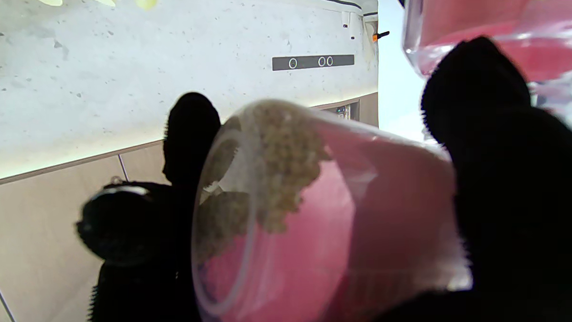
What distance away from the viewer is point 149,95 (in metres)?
0.535

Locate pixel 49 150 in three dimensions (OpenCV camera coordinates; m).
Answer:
(-0.416, -0.018, 0.436)

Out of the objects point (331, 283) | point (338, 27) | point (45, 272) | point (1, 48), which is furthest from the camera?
point (338, 27)

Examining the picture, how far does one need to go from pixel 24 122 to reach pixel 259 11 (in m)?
0.536

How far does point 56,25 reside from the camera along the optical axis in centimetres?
42.0

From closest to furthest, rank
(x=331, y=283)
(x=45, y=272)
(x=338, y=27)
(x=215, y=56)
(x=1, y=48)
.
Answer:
(x=331, y=283)
(x=1, y=48)
(x=45, y=272)
(x=215, y=56)
(x=338, y=27)

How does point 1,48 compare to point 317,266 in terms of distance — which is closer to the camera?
point 317,266

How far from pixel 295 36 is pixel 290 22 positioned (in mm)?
39

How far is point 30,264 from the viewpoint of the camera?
0.435 m

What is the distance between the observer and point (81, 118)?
462mm

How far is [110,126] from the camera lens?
494 mm

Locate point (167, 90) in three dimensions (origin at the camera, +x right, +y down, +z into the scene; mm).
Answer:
(-258, -153, 556)

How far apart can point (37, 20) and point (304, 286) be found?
595mm

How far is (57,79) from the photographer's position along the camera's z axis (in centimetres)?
43.1

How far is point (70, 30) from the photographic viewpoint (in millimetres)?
433

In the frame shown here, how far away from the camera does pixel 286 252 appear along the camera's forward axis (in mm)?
62

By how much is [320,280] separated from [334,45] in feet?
2.924

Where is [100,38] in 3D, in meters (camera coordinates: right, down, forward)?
(-0.341, -0.225, 0.463)

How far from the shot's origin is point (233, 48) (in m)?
0.631

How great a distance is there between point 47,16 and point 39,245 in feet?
1.296

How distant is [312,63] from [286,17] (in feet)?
0.494

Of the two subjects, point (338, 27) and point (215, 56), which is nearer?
point (215, 56)

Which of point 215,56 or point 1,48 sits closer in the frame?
point 1,48
